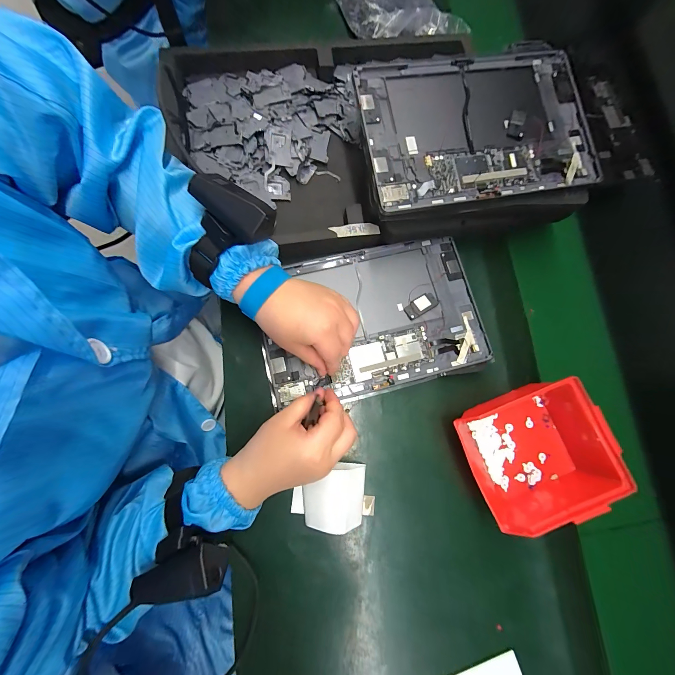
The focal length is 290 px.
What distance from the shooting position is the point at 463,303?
1.159 ft

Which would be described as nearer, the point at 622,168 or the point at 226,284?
the point at 226,284

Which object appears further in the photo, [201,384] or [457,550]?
[201,384]

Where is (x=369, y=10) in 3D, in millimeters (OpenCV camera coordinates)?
(47, -475, 419)

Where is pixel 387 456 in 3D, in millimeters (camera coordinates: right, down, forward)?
(58, 140, 338)

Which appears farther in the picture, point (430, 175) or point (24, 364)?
point (430, 175)

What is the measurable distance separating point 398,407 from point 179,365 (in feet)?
0.935

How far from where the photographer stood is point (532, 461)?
338 millimetres

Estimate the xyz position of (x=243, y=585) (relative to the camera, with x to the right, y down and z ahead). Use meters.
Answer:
(-0.099, 0.262, 0.304)

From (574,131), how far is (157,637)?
0.845 metres

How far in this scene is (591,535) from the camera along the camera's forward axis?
341 millimetres

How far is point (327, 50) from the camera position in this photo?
376mm

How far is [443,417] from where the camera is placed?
351mm

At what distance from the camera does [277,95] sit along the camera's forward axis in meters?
0.377

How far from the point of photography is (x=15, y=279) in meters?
0.153

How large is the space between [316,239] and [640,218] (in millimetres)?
501

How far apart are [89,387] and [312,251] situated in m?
0.245

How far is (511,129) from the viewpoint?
0.321 m

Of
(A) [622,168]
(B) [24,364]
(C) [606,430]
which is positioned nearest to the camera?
(B) [24,364]

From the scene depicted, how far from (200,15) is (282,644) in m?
0.912

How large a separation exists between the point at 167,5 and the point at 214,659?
100.8cm

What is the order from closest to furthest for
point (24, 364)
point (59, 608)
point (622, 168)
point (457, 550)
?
point (24, 364), point (59, 608), point (457, 550), point (622, 168)

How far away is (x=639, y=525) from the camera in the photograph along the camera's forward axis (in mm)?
350
